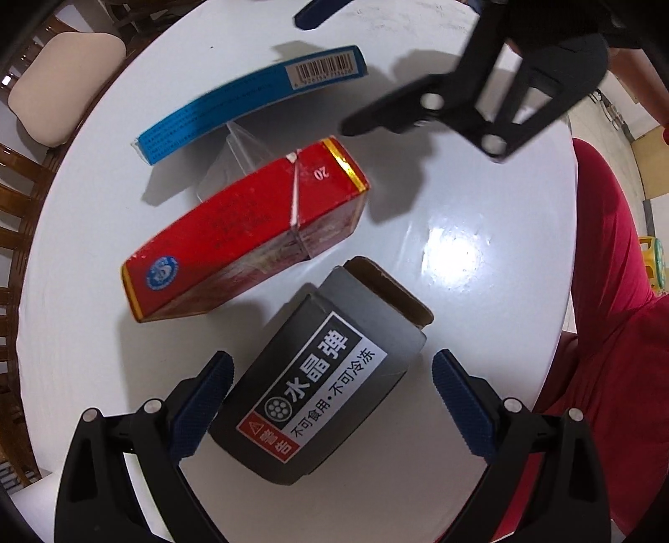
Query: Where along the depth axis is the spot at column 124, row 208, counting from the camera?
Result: 12.5 cm
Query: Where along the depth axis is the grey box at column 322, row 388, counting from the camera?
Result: 9.4 cm
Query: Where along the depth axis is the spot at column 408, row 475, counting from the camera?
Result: 11.7 cm
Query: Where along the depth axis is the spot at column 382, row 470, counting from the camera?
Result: 11.7 cm
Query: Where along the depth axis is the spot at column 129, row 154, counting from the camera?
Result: 12.8 cm
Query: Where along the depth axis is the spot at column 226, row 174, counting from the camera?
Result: 12.7 cm
